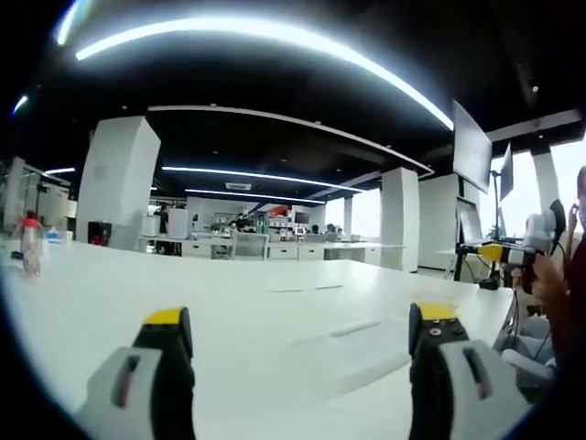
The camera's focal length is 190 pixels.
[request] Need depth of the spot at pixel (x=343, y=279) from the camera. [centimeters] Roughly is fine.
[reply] About 81 cm.
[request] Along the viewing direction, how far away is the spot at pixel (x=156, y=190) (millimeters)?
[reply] About 4852 mm.
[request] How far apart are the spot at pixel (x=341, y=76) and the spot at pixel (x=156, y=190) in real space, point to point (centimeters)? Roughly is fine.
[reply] About 586 cm.
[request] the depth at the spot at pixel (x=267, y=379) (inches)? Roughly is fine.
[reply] About 7 in.
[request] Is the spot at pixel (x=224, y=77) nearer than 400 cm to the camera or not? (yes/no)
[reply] Yes.
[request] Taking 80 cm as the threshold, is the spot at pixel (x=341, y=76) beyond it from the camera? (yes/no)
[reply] Yes.
